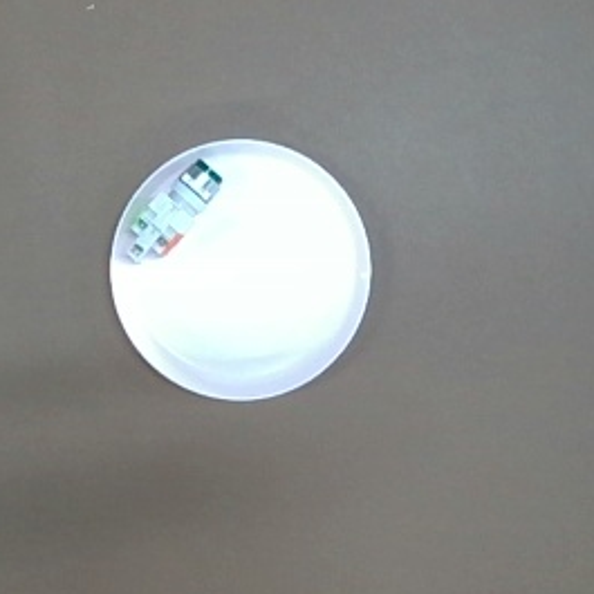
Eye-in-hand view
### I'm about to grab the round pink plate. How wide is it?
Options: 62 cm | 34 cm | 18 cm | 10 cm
18 cm

